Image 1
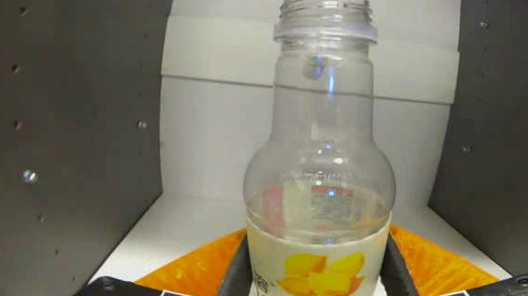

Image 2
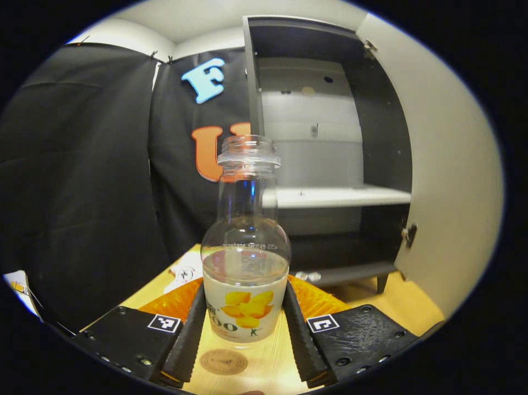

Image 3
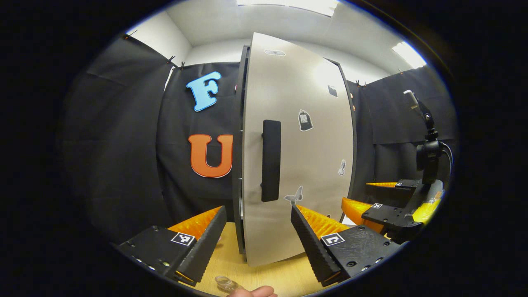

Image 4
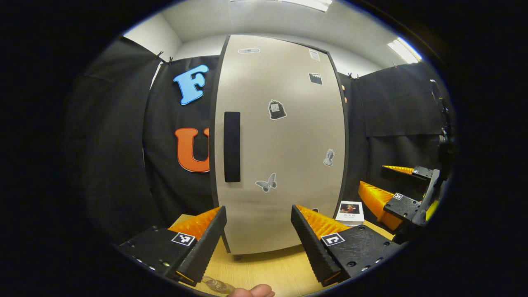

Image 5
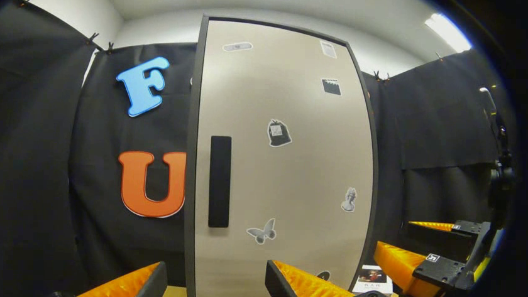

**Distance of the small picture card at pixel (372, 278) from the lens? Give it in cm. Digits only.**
50.7

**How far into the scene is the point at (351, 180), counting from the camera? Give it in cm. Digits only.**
35.5

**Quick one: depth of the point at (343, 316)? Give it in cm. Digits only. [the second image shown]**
5.7

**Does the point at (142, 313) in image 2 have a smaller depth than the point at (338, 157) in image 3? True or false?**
true

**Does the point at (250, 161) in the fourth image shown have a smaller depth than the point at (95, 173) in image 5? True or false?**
true

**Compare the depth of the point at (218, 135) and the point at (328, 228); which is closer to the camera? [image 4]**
point at (328, 228)

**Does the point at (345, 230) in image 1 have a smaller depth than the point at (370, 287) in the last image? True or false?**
true

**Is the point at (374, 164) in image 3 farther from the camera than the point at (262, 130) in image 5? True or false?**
true

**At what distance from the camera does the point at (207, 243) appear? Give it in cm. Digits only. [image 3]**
6.9

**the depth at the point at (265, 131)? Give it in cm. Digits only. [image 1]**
26.6

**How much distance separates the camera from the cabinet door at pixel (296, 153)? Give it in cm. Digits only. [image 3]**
29.0

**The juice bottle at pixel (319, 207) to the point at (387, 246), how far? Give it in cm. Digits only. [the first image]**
4.4

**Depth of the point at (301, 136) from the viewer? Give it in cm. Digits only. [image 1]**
9.2

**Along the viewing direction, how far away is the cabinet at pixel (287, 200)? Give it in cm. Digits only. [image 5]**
31.9

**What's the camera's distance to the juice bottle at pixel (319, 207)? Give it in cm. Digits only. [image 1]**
8.5

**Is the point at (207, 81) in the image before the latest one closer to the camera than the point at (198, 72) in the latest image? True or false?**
false

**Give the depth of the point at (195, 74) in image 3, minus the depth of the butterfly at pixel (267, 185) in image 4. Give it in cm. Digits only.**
44.8

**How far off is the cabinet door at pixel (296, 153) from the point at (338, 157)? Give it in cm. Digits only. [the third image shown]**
13.9

